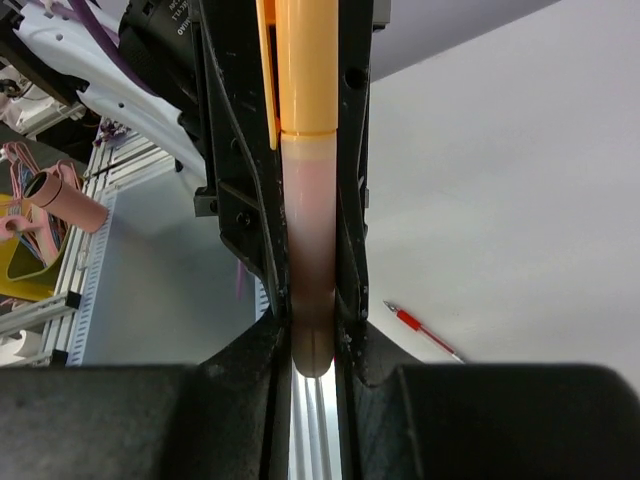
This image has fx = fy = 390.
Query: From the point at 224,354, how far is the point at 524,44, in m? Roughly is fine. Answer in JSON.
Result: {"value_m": 0.65}
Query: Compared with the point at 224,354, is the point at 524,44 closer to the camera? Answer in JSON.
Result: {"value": false}
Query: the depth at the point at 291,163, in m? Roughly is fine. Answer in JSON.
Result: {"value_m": 0.10}
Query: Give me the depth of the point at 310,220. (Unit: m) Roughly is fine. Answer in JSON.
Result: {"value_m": 0.10}
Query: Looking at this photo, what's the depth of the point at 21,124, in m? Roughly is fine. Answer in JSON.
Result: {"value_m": 1.18}
